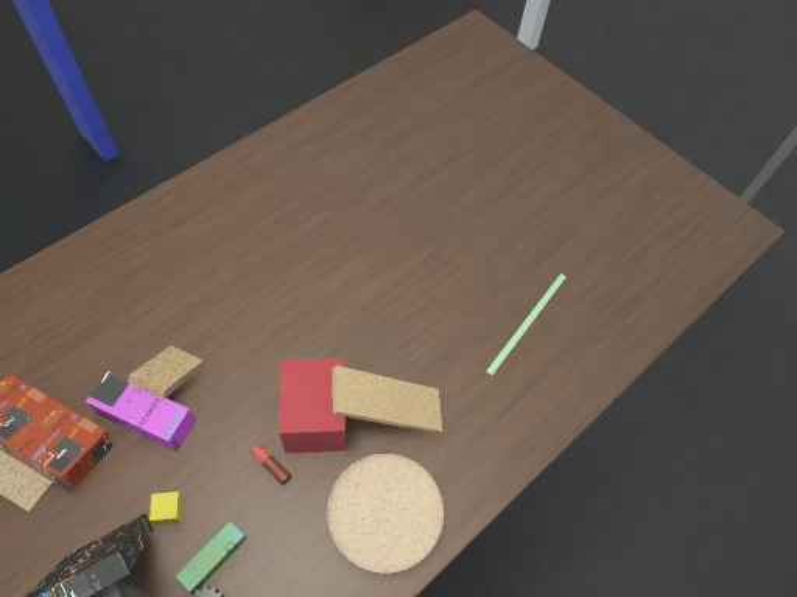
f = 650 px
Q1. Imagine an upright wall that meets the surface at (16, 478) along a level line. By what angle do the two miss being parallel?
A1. roughly 90°

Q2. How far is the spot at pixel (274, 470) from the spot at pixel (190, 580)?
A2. roughly 17 cm

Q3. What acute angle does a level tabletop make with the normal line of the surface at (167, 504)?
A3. roughly 89°

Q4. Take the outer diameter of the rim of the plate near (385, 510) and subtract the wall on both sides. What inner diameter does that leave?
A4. roughly 15 cm

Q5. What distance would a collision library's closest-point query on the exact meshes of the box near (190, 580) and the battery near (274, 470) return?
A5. roughly 8 cm

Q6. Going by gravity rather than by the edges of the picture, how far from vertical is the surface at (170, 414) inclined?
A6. roughly 90°

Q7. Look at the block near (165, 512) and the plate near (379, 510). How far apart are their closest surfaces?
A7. roughly 19 cm

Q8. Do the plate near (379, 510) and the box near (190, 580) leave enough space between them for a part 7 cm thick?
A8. yes

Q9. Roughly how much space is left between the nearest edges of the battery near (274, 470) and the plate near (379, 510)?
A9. roughly 6 cm

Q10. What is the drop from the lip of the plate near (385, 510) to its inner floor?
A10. roughly 1 cm

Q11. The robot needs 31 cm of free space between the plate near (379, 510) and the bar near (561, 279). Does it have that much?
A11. no

